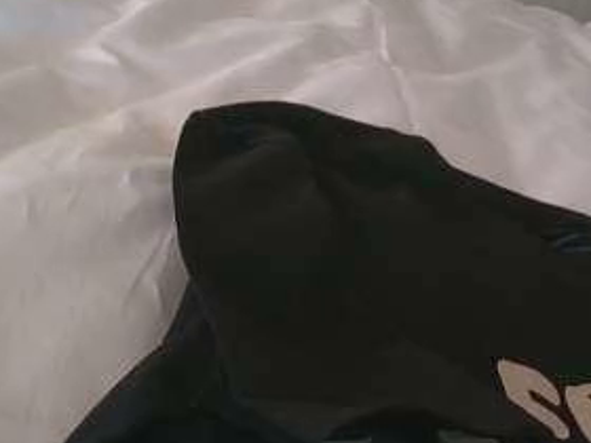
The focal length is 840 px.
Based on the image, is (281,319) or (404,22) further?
(404,22)

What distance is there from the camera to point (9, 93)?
419 mm

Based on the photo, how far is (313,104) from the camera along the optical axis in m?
0.534

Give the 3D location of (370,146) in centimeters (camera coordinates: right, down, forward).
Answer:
(3.9, -3.8, 43.1)

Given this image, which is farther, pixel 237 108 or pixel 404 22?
pixel 404 22

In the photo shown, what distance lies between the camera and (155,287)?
0.972 feet

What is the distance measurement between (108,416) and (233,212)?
10.9 cm

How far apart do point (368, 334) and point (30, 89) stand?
0.807ft

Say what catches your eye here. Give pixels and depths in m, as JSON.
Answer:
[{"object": "black T-shirt", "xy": [378, 296], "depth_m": 0.312}]

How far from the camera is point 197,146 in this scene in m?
0.348

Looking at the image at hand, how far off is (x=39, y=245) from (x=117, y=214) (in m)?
0.043

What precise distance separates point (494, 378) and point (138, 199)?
0.526ft

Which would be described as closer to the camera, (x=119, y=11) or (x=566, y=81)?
(x=119, y=11)

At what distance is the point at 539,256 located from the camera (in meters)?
0.426

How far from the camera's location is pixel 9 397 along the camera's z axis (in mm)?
229

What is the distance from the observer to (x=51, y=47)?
507 mm

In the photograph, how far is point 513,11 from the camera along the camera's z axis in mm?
1250

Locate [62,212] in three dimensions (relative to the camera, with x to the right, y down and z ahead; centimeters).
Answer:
(-8.6, -0.3, 31.8)
